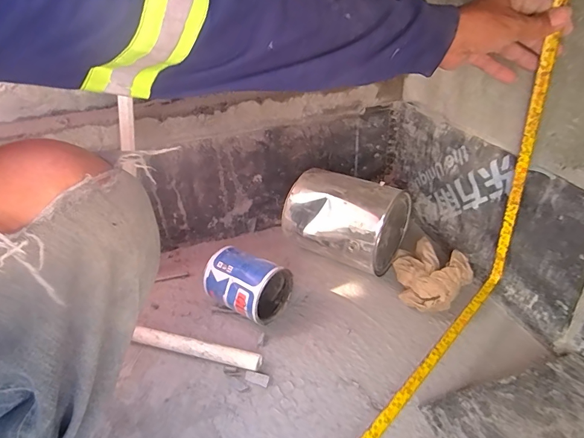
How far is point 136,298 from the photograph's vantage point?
0.794 ft

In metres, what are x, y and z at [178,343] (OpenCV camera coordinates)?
(-0.182, 0.199, 0.607)

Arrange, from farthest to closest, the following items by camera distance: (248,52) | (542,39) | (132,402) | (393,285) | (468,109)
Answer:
(393,285)
(468,109)
(132,402)
(542,39)
(248,52)

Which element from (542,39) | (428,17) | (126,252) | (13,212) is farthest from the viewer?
(542,39)

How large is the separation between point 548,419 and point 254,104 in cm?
63.1

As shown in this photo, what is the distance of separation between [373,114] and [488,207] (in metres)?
0.300

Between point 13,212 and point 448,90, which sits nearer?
point 13,212

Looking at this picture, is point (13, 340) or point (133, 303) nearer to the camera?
point (13, 340)

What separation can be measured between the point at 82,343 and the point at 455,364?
1.758 feet

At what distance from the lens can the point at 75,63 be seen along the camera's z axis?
257 millimetres

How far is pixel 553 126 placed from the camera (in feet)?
1.686

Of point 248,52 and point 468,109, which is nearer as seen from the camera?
point 248,52

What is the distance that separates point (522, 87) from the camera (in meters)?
0.533

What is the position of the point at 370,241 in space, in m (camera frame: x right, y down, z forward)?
(0.131, 0.037, 0.667)

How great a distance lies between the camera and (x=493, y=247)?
655 millimetres

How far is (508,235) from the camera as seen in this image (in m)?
0.617

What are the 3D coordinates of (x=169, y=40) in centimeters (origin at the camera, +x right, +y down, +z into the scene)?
(-8.9, -13.0, 27.6)

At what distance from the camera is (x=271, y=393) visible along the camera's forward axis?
55.9 cm

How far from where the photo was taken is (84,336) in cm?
21.1

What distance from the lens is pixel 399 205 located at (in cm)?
72.4

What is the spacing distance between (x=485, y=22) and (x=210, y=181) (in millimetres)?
521

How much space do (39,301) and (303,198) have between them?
22.46 inches

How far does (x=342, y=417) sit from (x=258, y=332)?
7.34 inches
